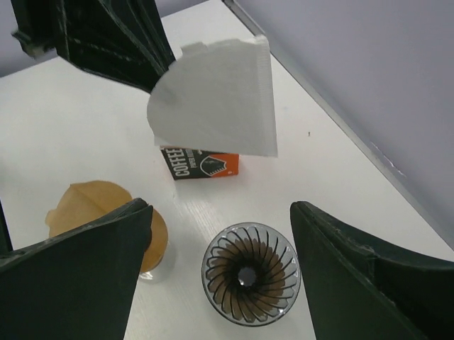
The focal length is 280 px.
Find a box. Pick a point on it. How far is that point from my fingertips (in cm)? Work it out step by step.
Where the fingertips would meet: at (220, 202), depth ≈ 14.9 cm
Box: at (186, 163), depth ≈ 50.9 cm
Ahead = object depth − fingertip depth = 50.9 − 14.9 = 36.0 cm
Right of the fingertips ≈ -6.7 cm
Down from the fingertips ≈ -2.7 cm
Total distance = √(ahead² + right² + down²) = √(36.0² + (-6.7)² + (-2.7)²) = 36.7 cm
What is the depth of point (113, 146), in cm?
60.5
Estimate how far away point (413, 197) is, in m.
0.555
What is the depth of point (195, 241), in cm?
51.6
